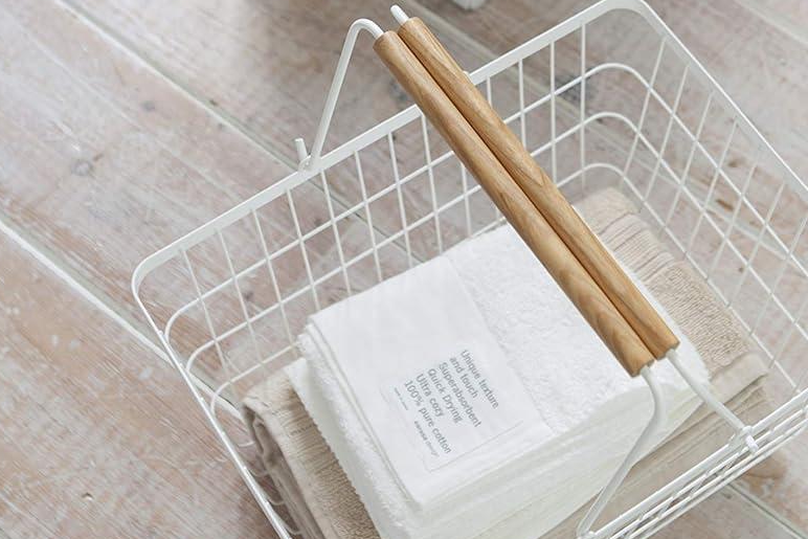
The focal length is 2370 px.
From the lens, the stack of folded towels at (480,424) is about 1.3 m away.
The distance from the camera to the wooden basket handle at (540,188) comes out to 1.1 m.
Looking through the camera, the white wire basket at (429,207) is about 1.5 m away.
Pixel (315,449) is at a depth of 1.3 m.
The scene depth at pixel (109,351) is 1.4 m.
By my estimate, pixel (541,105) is 1.5 m from the camera.
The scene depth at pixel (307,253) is 1.5 m.
